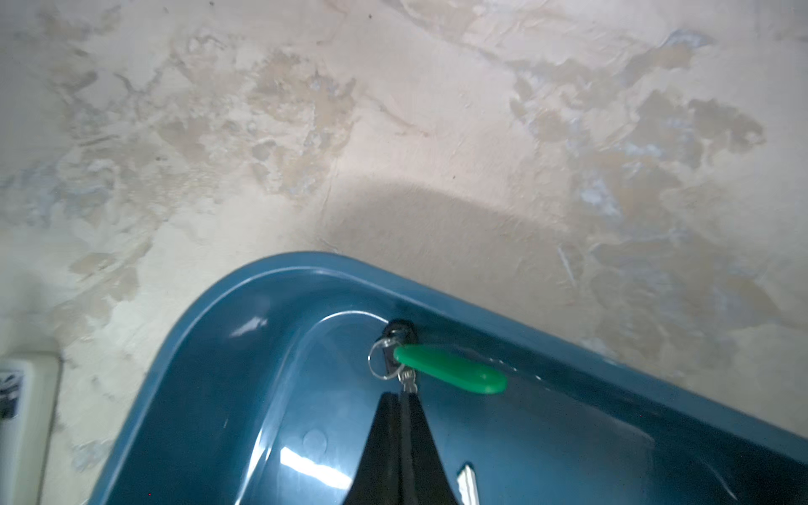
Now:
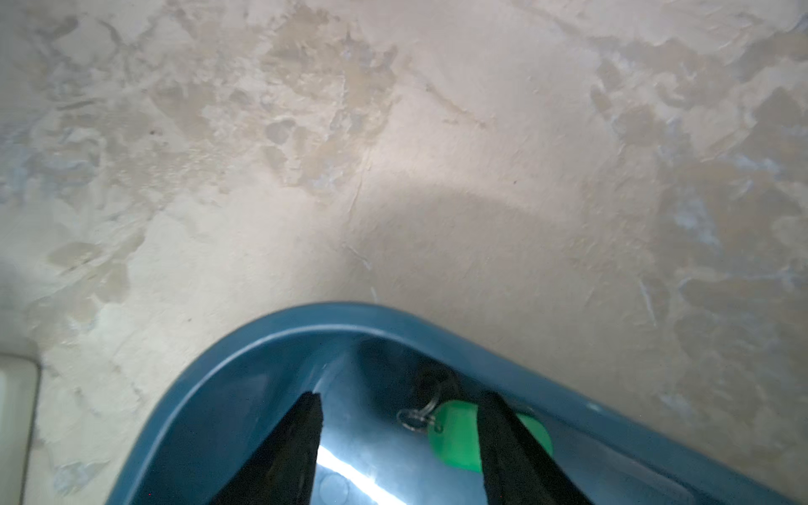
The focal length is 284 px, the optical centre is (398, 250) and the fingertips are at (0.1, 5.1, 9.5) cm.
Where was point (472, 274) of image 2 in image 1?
[423, 253]
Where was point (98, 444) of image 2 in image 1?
[111, 423]
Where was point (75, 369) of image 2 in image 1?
[92, 360]
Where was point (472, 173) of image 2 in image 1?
[420, 173]
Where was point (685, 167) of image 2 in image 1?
[588, 156]
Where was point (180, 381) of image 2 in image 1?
[179, 323]
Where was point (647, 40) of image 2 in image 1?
[551, 61]
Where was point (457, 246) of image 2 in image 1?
[410, 232]
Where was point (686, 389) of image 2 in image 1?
[602, 333]
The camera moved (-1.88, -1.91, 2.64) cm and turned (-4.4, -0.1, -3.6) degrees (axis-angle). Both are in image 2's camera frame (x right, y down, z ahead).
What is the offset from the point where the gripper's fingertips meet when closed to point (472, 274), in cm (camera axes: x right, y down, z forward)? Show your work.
Same point in image 1: (423, 253)
Lens distortion: small
With the camera's turn undone = (423, 253) rotated by (4.4, 0.1, 3.6) degrees = (424, 233)
Parallax in x = 424 - 472 = -48 px
Pixels from centre = 424 - 398 = 26 px
Depth = (focal length × move right - pixels from centre × move ahead) / parallax = (284 × (-1.88) - 26 × 2.64) / (-48) = (-533.92 - 68.64) / (-48) = -602.56 / (-48) = 12.6 cm
Right of the camera = (x - centre x) × depth / focal length = (472 - 398) × 12.6 / 284 = 3.3 cm
Down from the camera = (y - centre y) × depth / focal length = (274 - 250) × 12.6 / 284 = 1.1 cm
From the fingertips = (right, down, depth) - fingertips = (3.3, 1.1, 12.6) - (0.1, 5.1, 9.5) = (3.2, -4.0, 3.1) cm
Between the fingers? no
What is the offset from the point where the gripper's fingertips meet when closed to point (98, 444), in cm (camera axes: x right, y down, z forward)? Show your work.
Same point in image 1: (111, 423)
Lens distortion: small
With the camera's turn undone = (111, 423) rotated by (4.4, 0.1, 3.6) degrees = (114, 377)
Parallax in y = 377 - 444 = -67 px
Pixels from centre = 377 - 250 = 127 px
Depth = (focal length × move down - pixels from centre × move ahead) / parallax = (284 × (-1.91) - 127 × 2.64) / (-67) = (-542.44 - 335.28) / (-67) = -877.72 / (-67) = 13.1 cm
Right of the camera ≈ -13.9 cm
Down from the camera ≈ 8.4 cm
From the fingertips = (right, down, depth) - fingertips = (-13.9, 8.4, 13.1) - (0.1, 5.1, 9.5) = (-14.0, 3.3, 3.6) cm
Between the fingers? no
